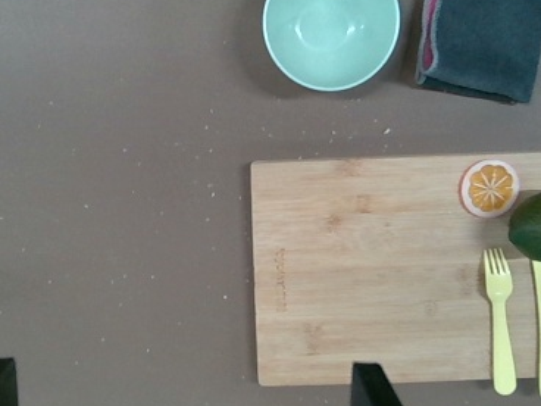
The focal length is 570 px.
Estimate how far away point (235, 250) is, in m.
0.588
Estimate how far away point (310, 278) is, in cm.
57.5
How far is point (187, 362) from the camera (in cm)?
61.1
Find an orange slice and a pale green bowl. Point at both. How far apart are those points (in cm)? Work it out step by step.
Orange slice: at (490, 189), depth ≈ 55.1 cm
Pale green bowl: at (332, 11), depth ≈ 53.0 cm
Difference across the image ≈ 22.9 cm
Depth difference = 55.1 - 53.0 = 2.1 cm
Total distance = sqrt(difference across the image^2 + depth difference^2) = sqrt(22.9^2 + 2.1^2) = 23.0 cm
